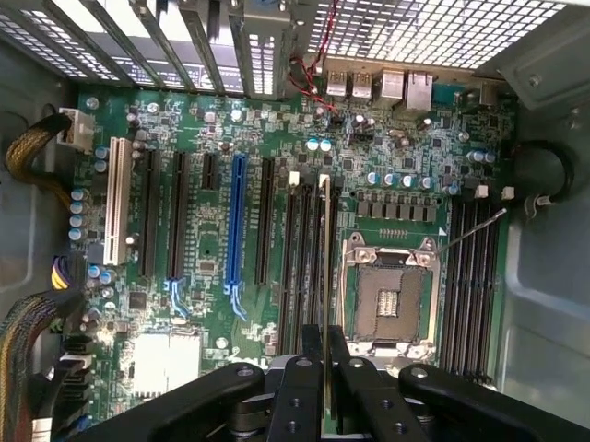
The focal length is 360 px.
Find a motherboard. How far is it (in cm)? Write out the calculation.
Location: (234, 221)
Endpoints: (79, 254), (502, 250)
Apparent size = sqrt((502 - 79)**2 + (254 - 250)**2) = 423 px
Real size ~ 30.9 cm
Distance = focal length * real size / apparent size = 360 * 30.9 / 423 = 26.3 cm
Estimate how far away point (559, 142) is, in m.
0.23
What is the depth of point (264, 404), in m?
0.10
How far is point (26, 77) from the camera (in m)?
0.21
